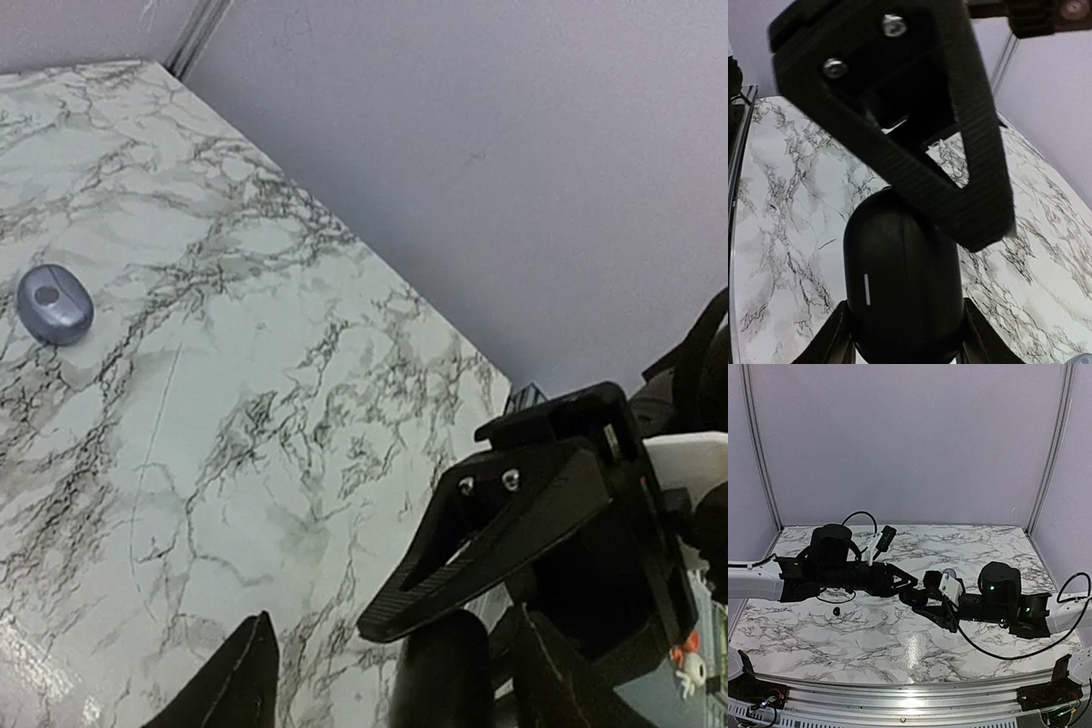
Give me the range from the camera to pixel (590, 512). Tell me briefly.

It's about 0.129 m away.

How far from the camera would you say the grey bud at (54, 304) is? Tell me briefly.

0.302 m from the camera.

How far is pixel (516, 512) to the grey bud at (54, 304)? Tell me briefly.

roughly 0.315 m

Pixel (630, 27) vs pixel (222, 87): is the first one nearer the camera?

yes

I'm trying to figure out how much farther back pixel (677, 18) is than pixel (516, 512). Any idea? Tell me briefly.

Just about 0.287 m.

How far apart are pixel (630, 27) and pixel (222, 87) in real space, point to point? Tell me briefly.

It's about 0.570 m.

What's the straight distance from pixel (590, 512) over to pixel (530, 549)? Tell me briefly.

Roughly 0.021 m.

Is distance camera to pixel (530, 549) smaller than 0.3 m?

yes

